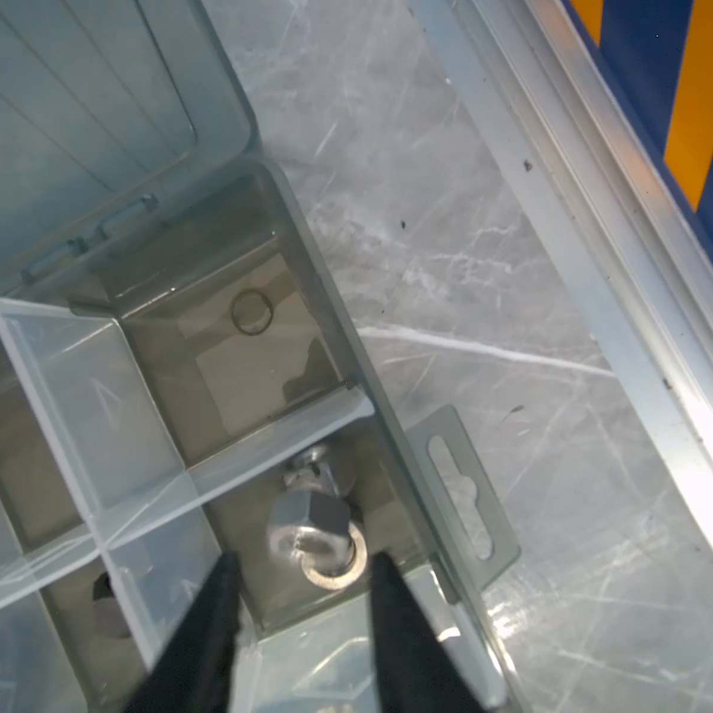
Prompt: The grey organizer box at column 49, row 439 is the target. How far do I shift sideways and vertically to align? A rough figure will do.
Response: Left 6 cm; up 3 cm.

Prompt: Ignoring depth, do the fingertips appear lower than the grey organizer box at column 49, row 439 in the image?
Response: Yes.

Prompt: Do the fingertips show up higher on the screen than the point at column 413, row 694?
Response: Yes.

